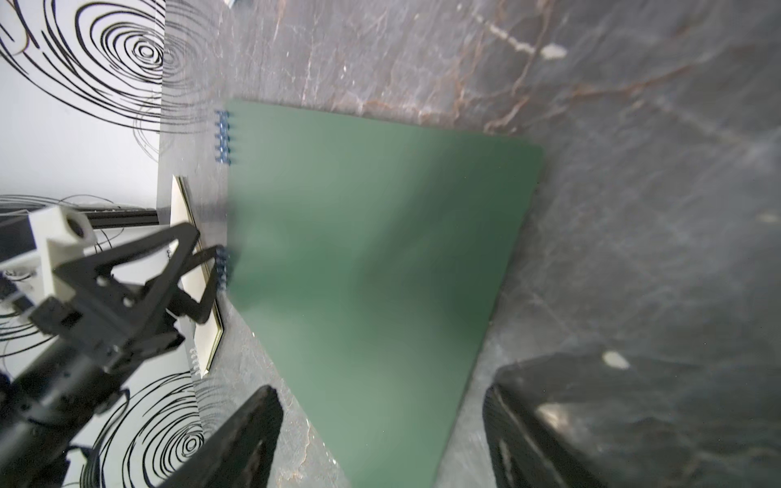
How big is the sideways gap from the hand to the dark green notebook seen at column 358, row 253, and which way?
1.3 cm left.

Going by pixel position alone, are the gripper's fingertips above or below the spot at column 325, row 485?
Above.

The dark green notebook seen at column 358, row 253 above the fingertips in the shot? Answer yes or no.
Yes.

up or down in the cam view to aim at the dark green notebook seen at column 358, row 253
Up.

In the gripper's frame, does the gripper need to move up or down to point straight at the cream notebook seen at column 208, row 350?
Down.

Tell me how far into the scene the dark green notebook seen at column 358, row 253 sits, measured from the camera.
13.8 cm.

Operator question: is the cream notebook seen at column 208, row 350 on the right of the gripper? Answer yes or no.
No.

